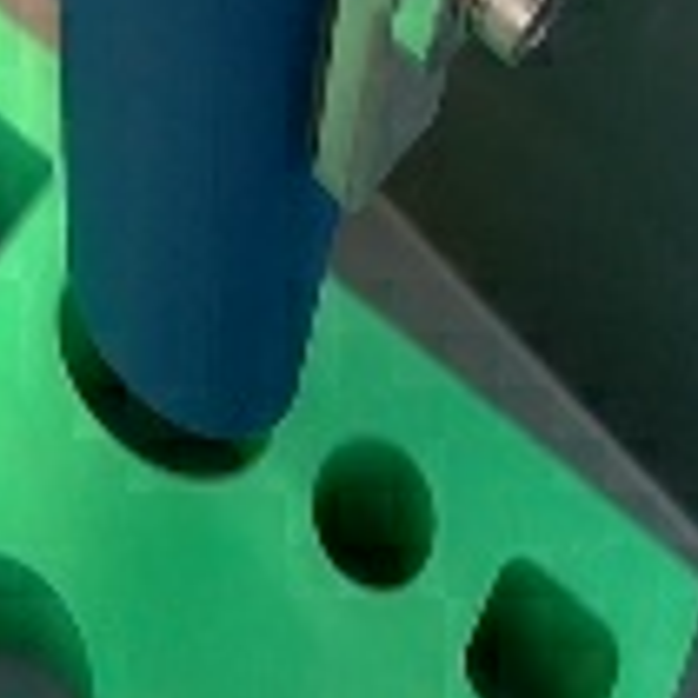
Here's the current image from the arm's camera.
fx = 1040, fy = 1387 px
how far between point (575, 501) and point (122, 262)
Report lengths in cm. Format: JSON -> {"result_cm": 12.1}
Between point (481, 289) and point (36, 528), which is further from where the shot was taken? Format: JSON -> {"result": "point (481, 289)"}
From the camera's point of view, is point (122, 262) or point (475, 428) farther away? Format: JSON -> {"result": "point (475, 428)"}
